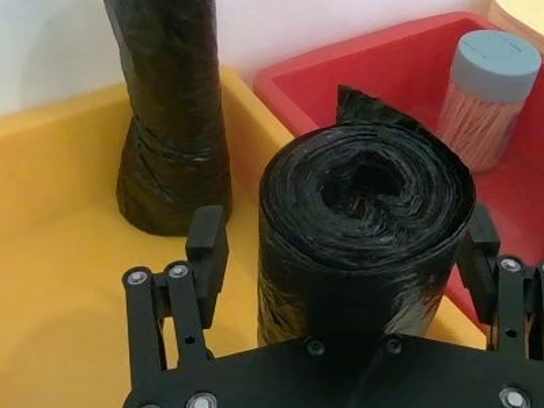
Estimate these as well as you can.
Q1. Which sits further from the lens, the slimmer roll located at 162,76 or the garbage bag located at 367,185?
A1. slimmer roll

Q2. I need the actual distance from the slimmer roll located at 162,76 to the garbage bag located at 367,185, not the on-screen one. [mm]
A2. 136

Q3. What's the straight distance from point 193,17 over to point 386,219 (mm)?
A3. 143

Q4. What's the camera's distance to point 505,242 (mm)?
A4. 317

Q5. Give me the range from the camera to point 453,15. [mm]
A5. 377

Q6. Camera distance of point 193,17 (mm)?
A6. 225

